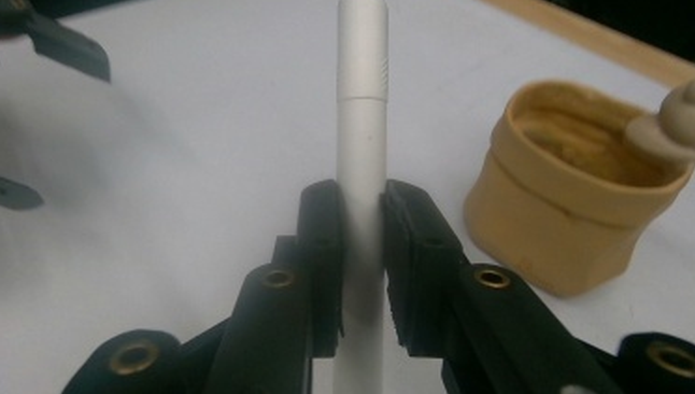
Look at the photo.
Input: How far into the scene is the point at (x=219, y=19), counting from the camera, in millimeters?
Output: 367mm.
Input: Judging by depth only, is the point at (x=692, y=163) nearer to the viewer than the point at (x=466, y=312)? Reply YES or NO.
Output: NO.
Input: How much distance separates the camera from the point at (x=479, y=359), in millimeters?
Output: 61mm.
